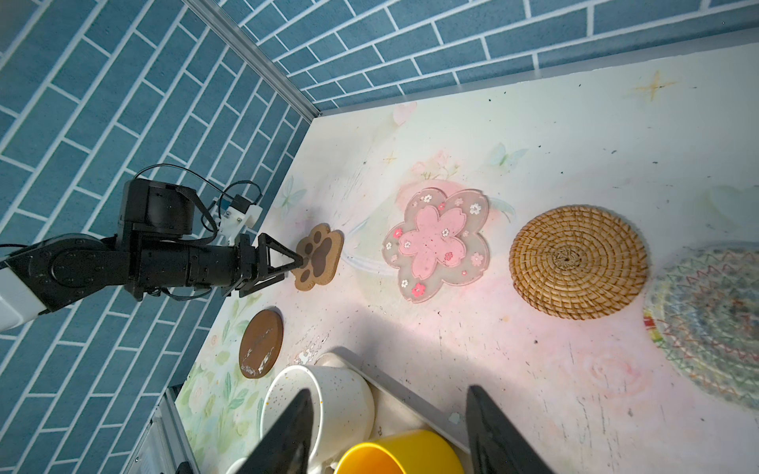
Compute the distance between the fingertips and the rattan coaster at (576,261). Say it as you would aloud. Ten inches
